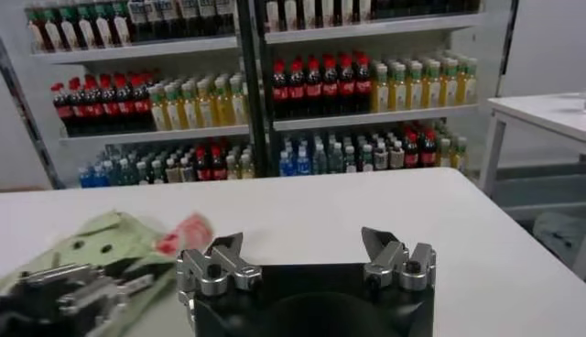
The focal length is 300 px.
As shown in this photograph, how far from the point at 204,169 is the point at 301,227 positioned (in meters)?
1.019

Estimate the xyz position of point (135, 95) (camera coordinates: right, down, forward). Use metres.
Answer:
(-0.693, -0.330, 1.304)

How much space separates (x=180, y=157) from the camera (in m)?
1.496

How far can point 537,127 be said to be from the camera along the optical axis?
921 mm

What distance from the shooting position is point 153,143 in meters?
1.592

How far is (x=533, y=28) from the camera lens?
1.764 m

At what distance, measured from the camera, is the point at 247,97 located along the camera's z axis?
3.902ft

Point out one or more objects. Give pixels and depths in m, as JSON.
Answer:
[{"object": "shirt", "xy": [101, 243], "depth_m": 0.419}]

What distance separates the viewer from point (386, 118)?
1.292 m

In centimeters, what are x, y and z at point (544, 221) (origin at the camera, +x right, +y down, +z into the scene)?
(101.9, 20.1, 123.6)

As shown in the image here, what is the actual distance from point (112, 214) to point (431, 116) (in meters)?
1.225

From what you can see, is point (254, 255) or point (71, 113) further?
point (71, 113)

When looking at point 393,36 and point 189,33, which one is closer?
point 189,33

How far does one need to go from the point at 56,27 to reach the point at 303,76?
102.4 centimetres

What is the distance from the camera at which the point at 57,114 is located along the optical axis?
134.4cm

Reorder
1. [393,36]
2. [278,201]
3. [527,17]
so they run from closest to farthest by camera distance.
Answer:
[278,201] < [393,36] < [527,17]

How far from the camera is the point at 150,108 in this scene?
1326mm

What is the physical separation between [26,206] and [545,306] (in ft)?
2.891
